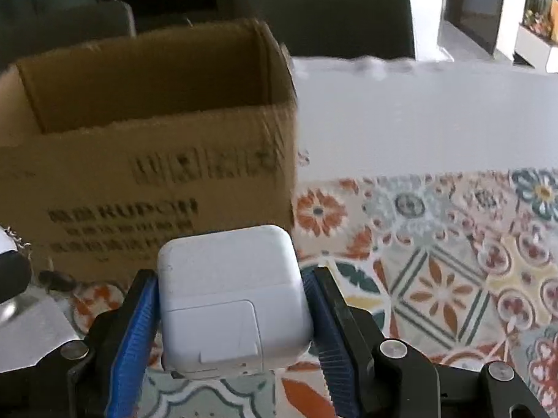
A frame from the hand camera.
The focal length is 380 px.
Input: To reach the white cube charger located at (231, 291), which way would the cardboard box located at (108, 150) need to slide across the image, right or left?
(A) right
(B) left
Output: (A)
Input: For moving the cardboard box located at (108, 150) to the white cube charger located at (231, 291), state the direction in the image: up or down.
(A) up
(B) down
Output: (B)
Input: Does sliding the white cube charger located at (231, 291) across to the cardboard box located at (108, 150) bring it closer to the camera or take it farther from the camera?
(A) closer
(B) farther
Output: (B)
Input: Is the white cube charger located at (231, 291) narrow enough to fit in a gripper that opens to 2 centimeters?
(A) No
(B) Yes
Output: (A)
